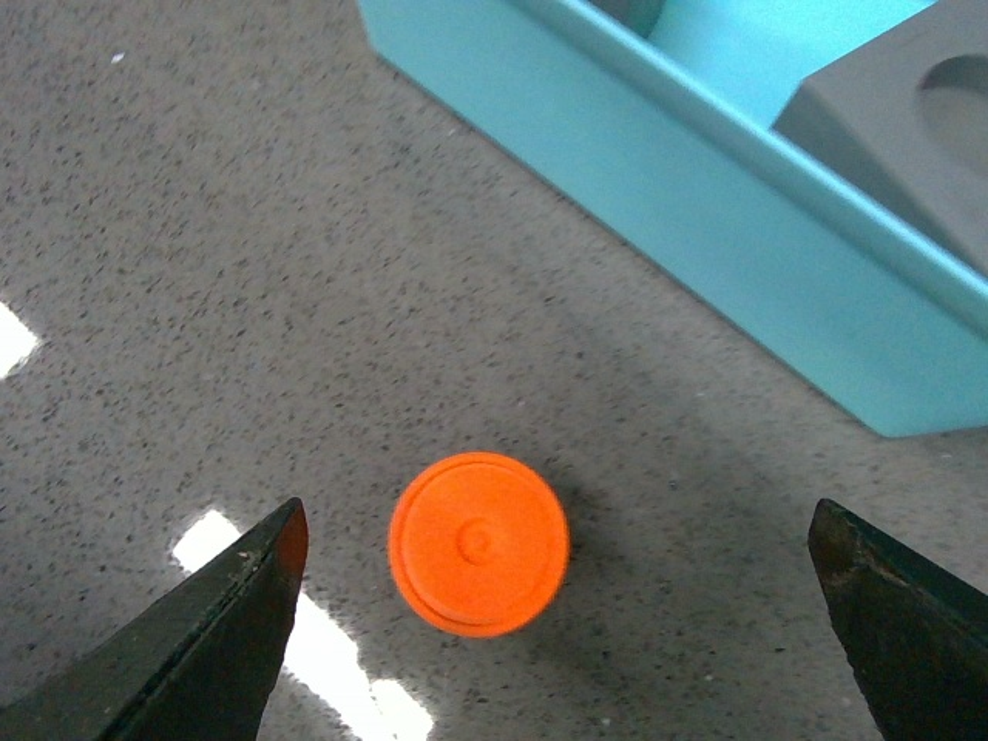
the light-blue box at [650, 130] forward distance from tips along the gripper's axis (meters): 0.136
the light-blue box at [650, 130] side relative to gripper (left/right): right
